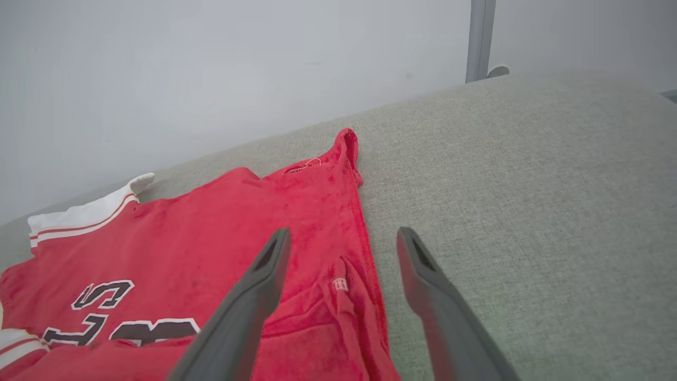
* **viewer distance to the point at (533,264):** 6.2 inches
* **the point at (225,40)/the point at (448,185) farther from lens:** the point at (225,40)
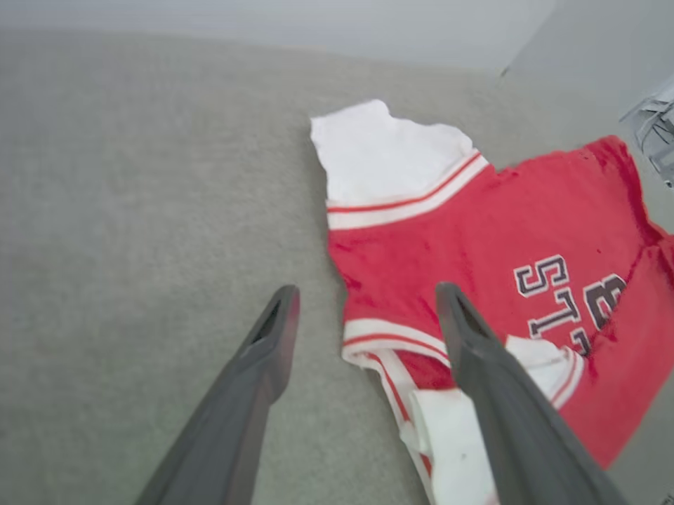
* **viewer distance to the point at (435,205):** 10.1 inches
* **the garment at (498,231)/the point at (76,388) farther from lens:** the garment at (498,231)
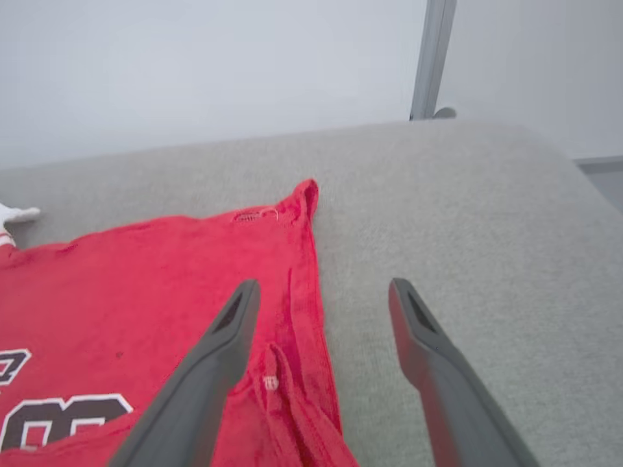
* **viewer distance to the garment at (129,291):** 9.7 inches
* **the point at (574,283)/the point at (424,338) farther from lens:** the point at (574,283)
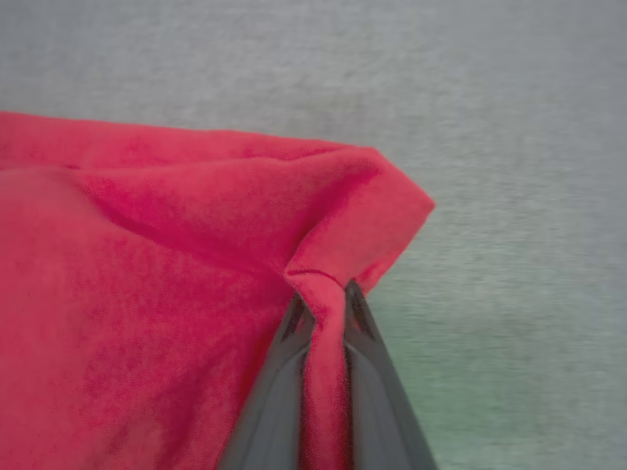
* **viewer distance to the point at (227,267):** 4.4 inches
